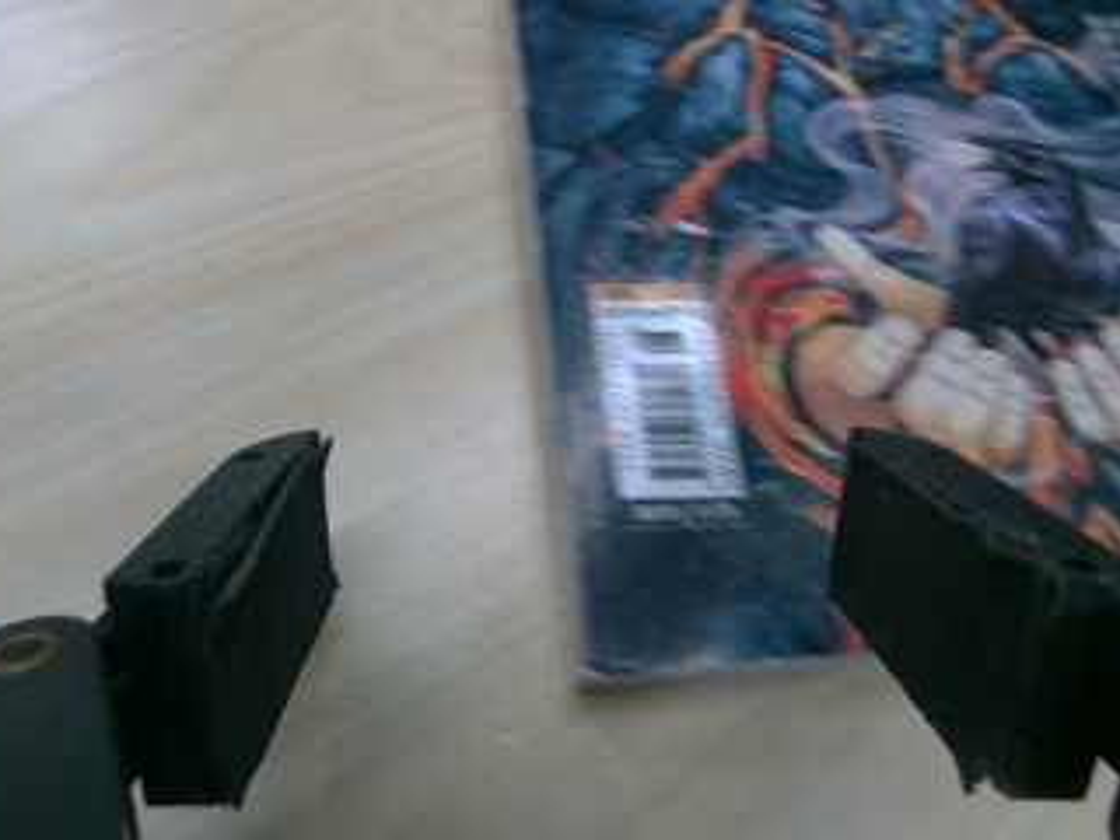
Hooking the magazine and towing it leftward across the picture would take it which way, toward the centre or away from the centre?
Toward the centre.

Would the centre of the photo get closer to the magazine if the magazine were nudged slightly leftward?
Yes.

